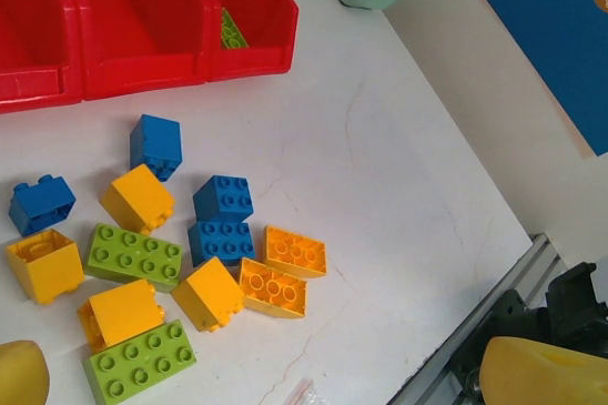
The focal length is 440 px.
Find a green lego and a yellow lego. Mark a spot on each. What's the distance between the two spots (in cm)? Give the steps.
Green lego: pixel (120, 372), depth ~ 25.9 cm
Yellow lego: pixel (44, 261), depth ~ 25.5 cm
Offset in the image plane ~ 8.0 cm
Depth offset = 25.9 - 25.5 = 0.4 cm
Total distance = sqrt(offset in the image plane**2 + depth offset**2) = sqrt(8.0**2 + 0.4**2) = 8.0 cm
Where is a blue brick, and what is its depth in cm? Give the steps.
Position in the image: (44, 203)
Edges: (10, 216), (69, 188)
Size in the image = sqrt((69 - 10)**2 + (216 - 188)**2) = 65 px
True size ~ 4.0 cm
Distance = focal length * true size / size in the image = 440 * 4.0 / 65 = 27.1 cm
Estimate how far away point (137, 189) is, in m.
0.310
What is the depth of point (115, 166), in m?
0.343
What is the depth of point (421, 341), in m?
0.449
